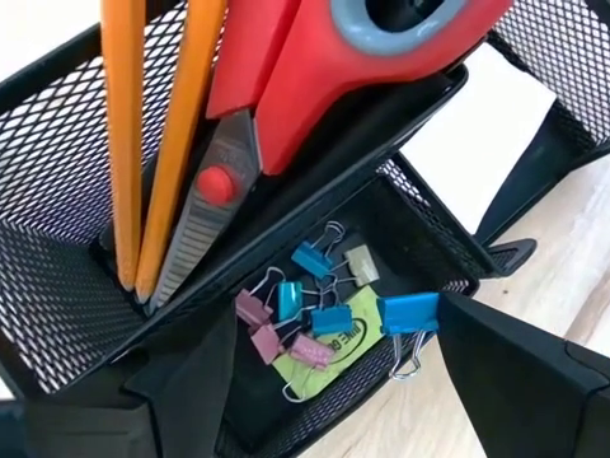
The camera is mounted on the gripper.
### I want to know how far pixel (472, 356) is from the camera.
3.5 inches

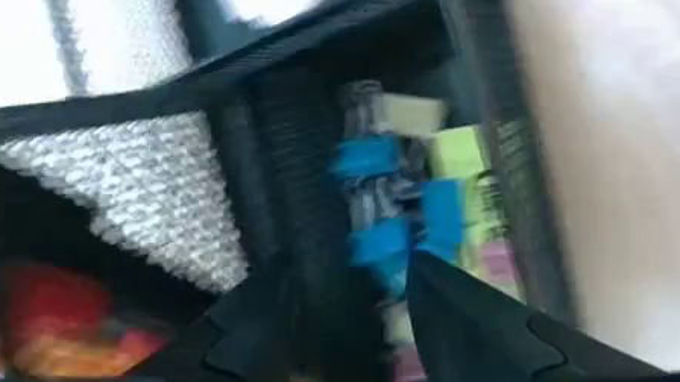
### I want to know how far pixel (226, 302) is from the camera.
3.1 inches

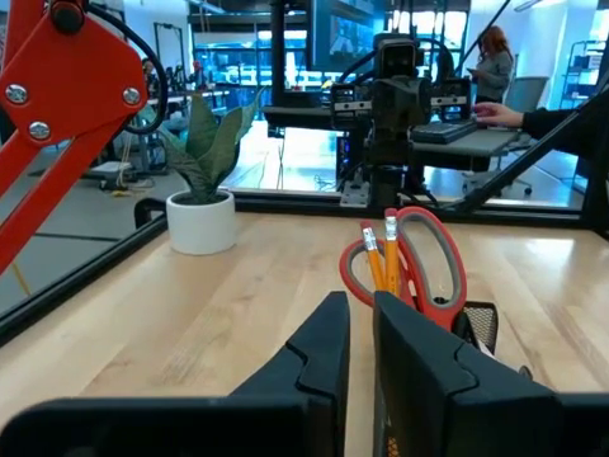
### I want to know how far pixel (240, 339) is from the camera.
16.1 inches

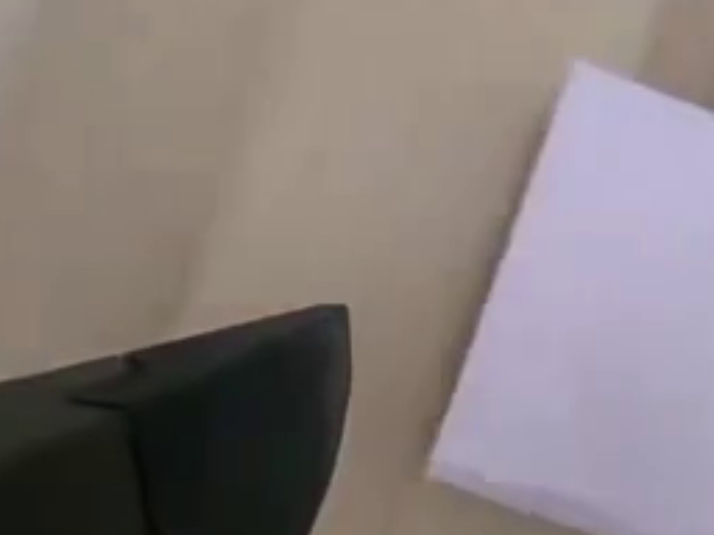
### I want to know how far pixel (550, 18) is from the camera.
6.9 inches

